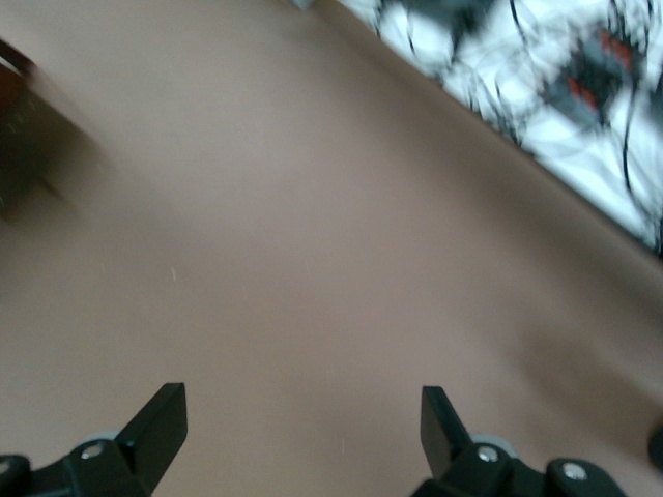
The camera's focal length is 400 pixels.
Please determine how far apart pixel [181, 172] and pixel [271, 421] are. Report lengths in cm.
about 38.0 centimeters

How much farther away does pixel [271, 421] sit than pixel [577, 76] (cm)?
about 9.4 centimeters

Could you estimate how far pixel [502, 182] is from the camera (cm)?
about 57.5 centimeters

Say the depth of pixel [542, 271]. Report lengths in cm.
about 57.0 centimeters

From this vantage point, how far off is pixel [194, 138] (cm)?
about 58.0 centimeters

